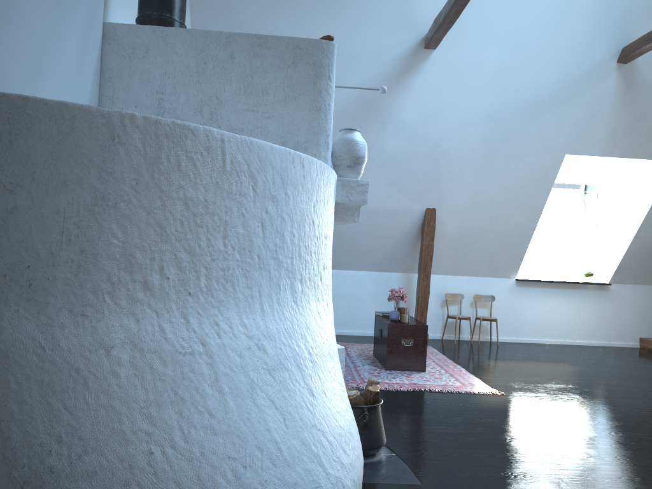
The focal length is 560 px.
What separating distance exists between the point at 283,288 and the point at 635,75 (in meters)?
6.03

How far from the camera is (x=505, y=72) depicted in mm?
6401

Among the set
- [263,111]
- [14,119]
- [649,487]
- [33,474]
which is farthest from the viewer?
[649,487]

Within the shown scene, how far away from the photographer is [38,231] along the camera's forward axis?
1.59 m

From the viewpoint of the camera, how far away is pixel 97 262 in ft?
5.45

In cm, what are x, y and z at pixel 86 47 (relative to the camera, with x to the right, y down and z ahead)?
(-112, -92, 265)

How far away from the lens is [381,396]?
4.78 m

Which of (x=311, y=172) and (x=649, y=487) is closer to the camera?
(x=311, y=172)

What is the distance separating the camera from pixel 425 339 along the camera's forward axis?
591 cm

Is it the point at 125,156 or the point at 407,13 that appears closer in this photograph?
the point at 125,156

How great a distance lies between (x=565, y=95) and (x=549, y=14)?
1.00 metres

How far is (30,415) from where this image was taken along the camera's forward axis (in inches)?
58.8

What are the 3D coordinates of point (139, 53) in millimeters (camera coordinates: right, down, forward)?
(-947, -973, 2871)

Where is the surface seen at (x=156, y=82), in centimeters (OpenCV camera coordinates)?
(-86, -82, 287)

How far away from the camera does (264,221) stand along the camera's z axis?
206cm

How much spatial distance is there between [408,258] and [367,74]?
2.88 meters

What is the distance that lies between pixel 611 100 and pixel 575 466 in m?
4.82

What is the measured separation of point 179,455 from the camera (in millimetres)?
1572

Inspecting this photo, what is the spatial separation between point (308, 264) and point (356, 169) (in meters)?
0.88

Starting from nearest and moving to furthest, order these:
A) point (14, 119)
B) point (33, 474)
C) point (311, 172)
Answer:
point (33, 474), point (14, 119), point (311, 172)

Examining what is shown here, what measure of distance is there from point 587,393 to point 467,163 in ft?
10.3

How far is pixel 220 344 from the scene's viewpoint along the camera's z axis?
1823 millimetres

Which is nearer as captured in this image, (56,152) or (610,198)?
(56,152)
